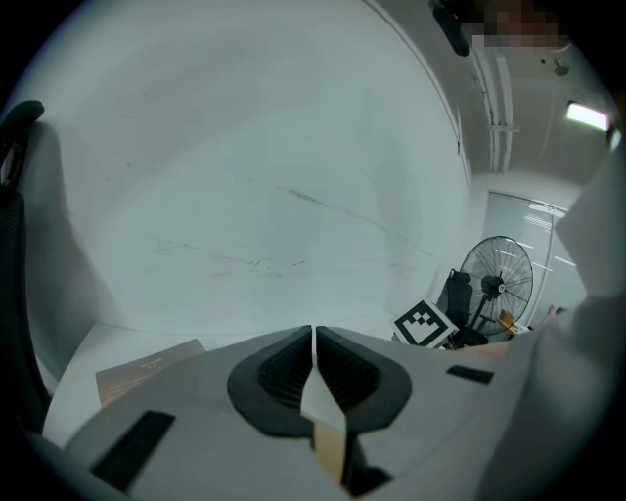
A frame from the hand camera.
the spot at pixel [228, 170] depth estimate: 7.7 in
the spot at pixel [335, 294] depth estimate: 15.4 in
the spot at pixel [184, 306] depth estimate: 8.3 in
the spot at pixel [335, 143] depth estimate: 10.7 in
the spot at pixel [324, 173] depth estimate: 11.0 in
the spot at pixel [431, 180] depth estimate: 21.7 in
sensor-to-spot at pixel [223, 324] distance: 10.2 in
